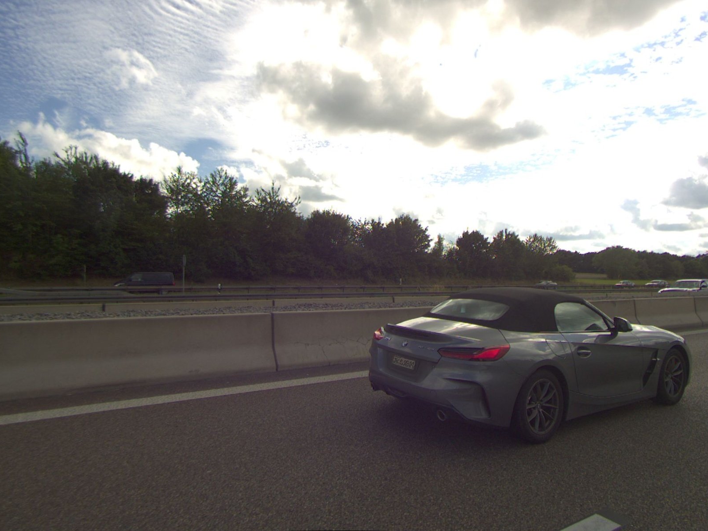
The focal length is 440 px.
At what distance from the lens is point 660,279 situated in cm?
6469

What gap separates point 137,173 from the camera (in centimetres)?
4745

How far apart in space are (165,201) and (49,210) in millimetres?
11024

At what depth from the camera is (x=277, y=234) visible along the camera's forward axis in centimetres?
5105

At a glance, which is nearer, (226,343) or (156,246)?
(226,343)

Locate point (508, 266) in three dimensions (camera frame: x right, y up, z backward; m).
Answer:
(25.37, -0.23, -72.51)

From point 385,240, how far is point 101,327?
56179 millimetres

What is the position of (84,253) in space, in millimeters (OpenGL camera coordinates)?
(-25834, 1071, -41066)

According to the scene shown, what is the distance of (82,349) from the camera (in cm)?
522

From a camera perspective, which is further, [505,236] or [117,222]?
[505,236]

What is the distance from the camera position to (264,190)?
5210cm

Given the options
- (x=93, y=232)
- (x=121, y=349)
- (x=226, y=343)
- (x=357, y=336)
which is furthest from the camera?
(x=93, y=232)

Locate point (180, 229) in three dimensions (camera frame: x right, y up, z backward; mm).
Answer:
(-18897, 3773, -46889)

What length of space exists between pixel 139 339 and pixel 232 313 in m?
2.24

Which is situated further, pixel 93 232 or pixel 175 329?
pixel 93 232

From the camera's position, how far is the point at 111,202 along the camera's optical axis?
43124 millimetres

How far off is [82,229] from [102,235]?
4.57 metres

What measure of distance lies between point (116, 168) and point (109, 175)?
4.30 feet

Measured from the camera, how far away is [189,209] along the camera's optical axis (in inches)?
1876

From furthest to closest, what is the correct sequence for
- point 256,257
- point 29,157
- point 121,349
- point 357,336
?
point 256,257
point 29,157
point 121,349
point 357,336

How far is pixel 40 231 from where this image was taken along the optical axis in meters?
39.8

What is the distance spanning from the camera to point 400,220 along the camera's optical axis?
63.7 meters

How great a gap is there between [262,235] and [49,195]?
68.5ft
